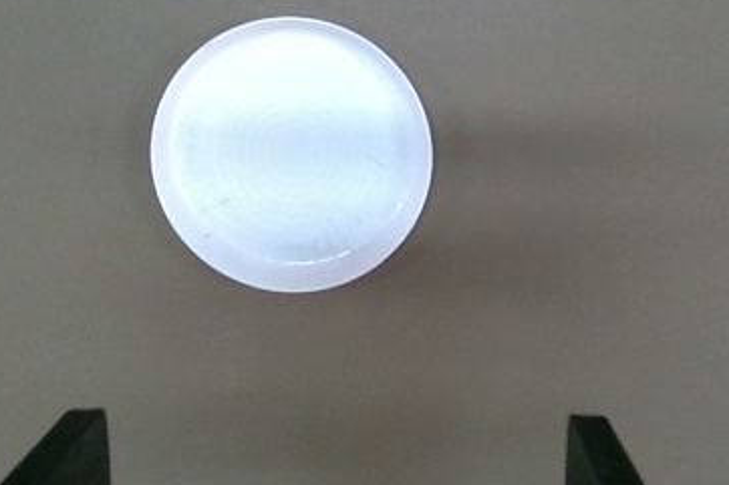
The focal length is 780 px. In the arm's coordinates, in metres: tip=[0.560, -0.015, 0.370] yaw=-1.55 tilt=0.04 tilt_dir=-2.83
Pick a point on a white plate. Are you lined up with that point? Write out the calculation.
White plate: at (290, 147)
Going straight down, the gripper lands at: (367, 153)
Gap right in the picture ≈ -0.051 m
Gap up in the picture ≈ 0.004 m
Picture right, in the arm's axes = (cos(yaw), sin(yaw)) = (cos(-1.55), sin(-1.55)) = (0.021, -1.000)
Picture up, in the arm's axes = (-sin(yaw), cos(yaw)) = (1.000, 0.021)
Move = gap right × picture right + gap up × picture up = -0.051 × (0.021, -1.000) + 0.004 × (1.000, 0.021) = (0.003, 0.051) m
New position = tip + move = (0.560, -0.015) + (0.003, 0.051) = (0.563, 0.036) m
Length of the move = √(0.003² + 0.051²) = 0.051 m
Lined up (within 0.02 m)? 0.051 ≥ 0.02, so no
